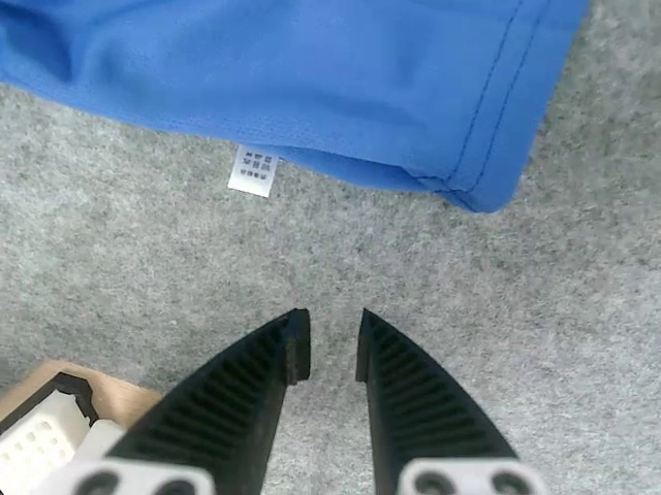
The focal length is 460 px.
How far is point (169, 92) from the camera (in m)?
0.14
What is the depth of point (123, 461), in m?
0.08
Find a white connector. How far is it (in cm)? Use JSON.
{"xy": [37, 433], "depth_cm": 21.7}
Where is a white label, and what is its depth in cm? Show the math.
Position in the image: (252, 170)
Edges: (232, 165), (273, 177)
Apparent size = sqrt((273 - 232)**2 + (177 - 165)**2) = 43 px
Real size ~ 1.3 cm
Distance from the camera = focal length * real size / apparent size = 460 * 1.3 / 43 = 13.9 cm
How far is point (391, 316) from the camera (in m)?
0.20
